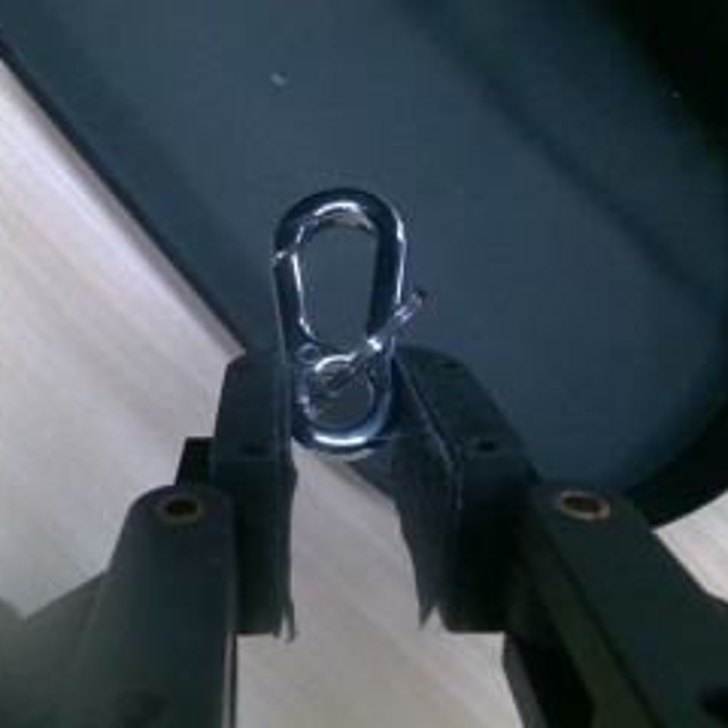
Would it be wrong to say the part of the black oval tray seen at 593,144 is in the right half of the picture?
no
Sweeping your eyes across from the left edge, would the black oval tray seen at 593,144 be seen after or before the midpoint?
after
